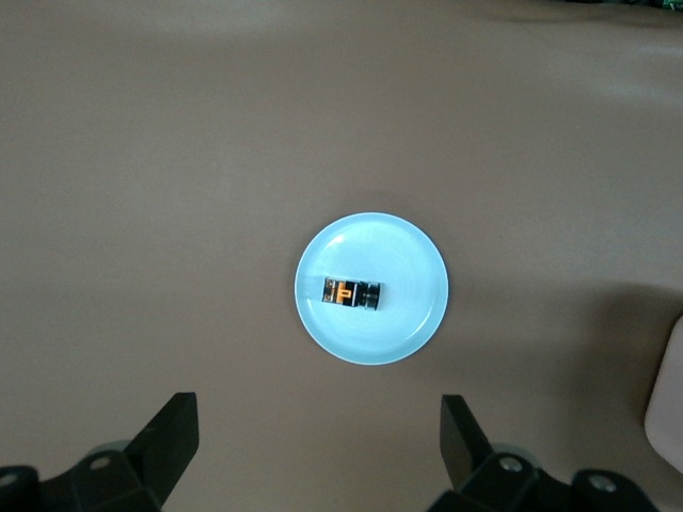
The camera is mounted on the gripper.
<question>how far away is the spot at pixel x=336, y=296 from the camera in this shot
[A] 48.7 cm
[B] 23.2 cm</question>
<answer>[A] 48.7 cm</answer>
<question>distance from camera to the spot at pixel x=317, y=431?
[A] 11.3 cm
[B] 53.2 cm
[C] 5.2 cm
[D] 24.5 cm</question>
<answer>[B] 53.2 cm</answer>
<question>How much distance separates the camera from the spot at pixel x=210, y=378?
[A] 53.7 cm
[B] 222.3 cm
[C] 452.3 cm
[D] 109.3 cm</question>
<answer>[A] 53.7 cm</answer>
<question>what is distance between the spot at pixel x=336, y=296 and the spot at pixel x=317, y=431
[A] 18.6 cm
[B] 11.8 cm</question>
<answer>[A] 18.6 cm</answer>
<question>What's the camera depth reading for the spot at pixel x=587, y=85?
[A] 49.7 cm
[B] 75.2 cm
[C] 113.8 cm</question>
<answer>[A] 49.7 cm</answer>
<question>Depth of the spot at pixel x=28, y=323 from the viewer?
[A] 26.3 cm
[B] 54.8 cm</question>
<answer>[B] 54.8 cm</answer>
<question>Say whether the spot at pixel x=328, y=246 is located less than 40 cm from the camera that shot this.
[A] No
[B] Yes</question>
<answer>[A] No</answer>
